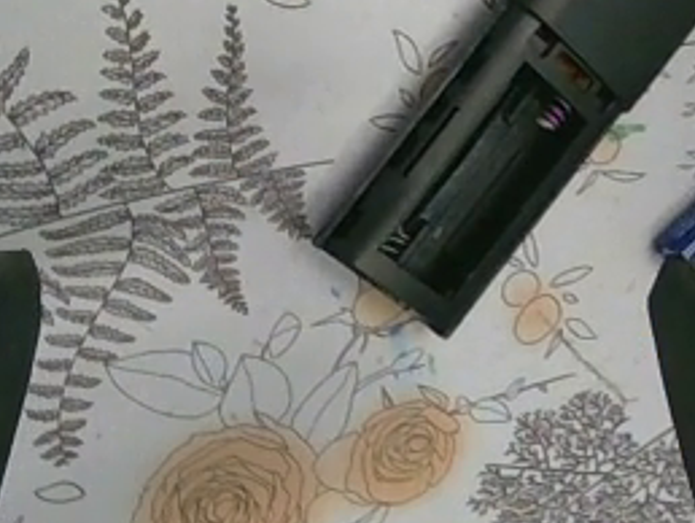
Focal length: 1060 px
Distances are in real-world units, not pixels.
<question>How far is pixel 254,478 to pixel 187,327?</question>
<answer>Around 1.6 inches</answer>
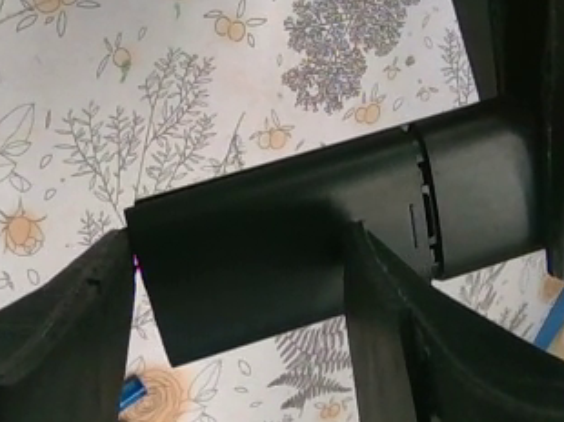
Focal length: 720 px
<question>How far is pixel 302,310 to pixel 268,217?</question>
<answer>Around 0.9 inches</answer>
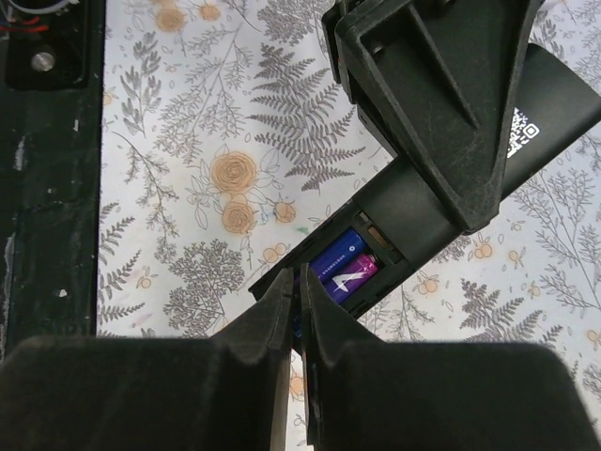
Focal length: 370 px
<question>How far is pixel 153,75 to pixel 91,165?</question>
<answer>Around 4.0 inches</answer>
